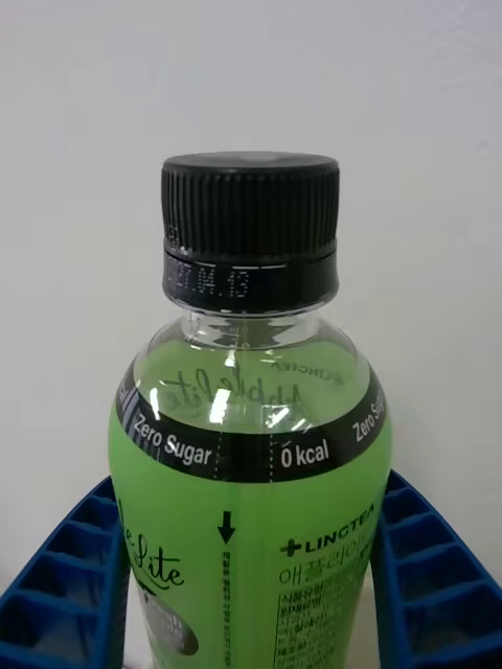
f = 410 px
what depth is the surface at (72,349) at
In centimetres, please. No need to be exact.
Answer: Maybe 30cm.
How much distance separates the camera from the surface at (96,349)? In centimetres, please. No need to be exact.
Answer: 29cm or so.
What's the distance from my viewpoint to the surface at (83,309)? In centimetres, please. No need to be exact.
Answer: Depth: 29cm.
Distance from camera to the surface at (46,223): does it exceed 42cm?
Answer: no
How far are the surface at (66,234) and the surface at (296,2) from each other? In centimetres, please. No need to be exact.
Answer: Around 19cm.
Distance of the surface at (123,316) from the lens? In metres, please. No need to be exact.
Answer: Close to 0.28m.
